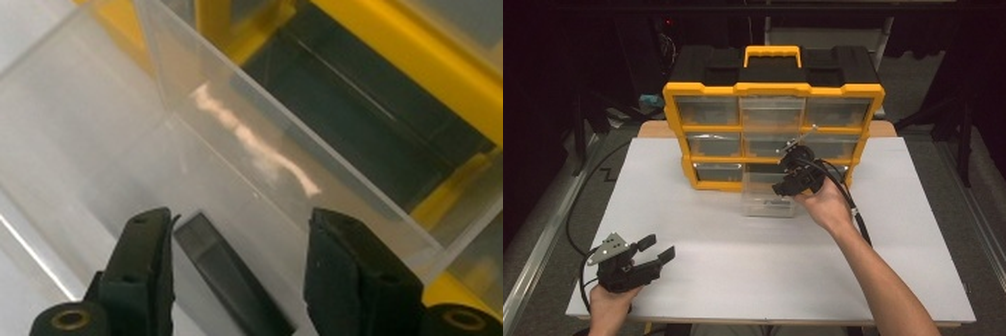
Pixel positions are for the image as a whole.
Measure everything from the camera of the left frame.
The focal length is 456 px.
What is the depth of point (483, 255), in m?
0.157
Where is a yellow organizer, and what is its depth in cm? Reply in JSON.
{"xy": [493, 100], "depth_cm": 10.0}
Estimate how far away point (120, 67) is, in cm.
24.3
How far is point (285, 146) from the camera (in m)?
0.142
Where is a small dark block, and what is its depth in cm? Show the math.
Location: (232, 285)
Endpoints: (216, 295), (249, 270)
Size in pixels = √((249 - 216)² + (295 - 270)²) = 41 px
Real size ≈ 1.7 cm
Depth = focal length × real size / size in pixels = 456 × 1.7 / 41 = 18.9 cm
